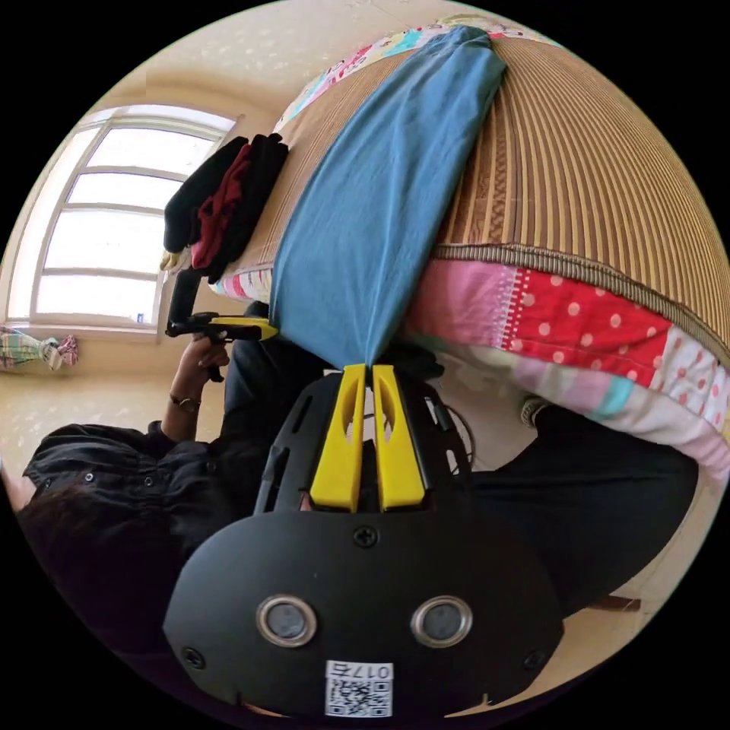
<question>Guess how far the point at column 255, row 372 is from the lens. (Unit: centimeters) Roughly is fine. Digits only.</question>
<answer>43</answer>
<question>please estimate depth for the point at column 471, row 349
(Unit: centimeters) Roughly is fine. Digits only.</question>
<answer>15</answer>
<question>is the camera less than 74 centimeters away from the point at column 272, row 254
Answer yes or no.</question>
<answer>Yes.</answer>
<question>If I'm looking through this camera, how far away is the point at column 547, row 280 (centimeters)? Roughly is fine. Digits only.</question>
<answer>9</answer>
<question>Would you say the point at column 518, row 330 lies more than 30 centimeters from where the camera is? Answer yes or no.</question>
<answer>No.</answer>
